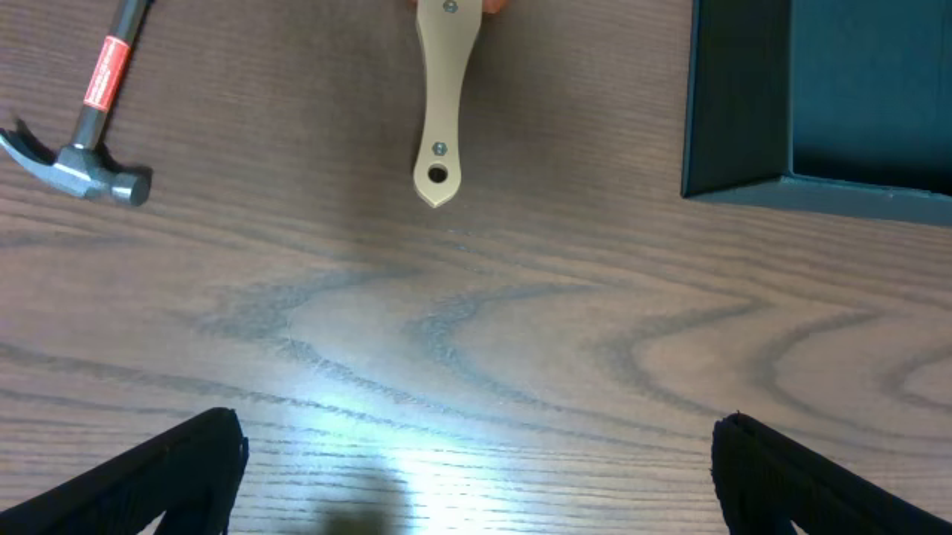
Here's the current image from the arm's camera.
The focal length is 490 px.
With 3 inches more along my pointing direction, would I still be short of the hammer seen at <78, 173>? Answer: Yep
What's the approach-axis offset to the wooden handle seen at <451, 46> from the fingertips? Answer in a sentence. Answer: The forward distance from the fingertips along the gripper's pointing direction to the wooden handle seen at <451, 46> is 0.208 metres.
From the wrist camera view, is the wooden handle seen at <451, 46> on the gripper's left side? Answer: Yep
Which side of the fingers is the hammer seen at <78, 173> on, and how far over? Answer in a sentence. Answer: The lateral shift required before the jaws line up with the hammer seen at <78, 173> is 0.190 metres left.
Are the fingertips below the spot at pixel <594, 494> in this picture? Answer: Nope.
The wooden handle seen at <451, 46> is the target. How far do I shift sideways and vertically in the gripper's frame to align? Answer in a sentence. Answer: To center the wooden handle seen at <451, 46> on the tool axis, the gripper moves 0.015 metres left and 0.066 metres up.
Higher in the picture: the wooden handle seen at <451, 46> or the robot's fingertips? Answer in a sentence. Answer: In the picture, the wooden handle seen at <451, 46> appears higher than the robot's fingertips.
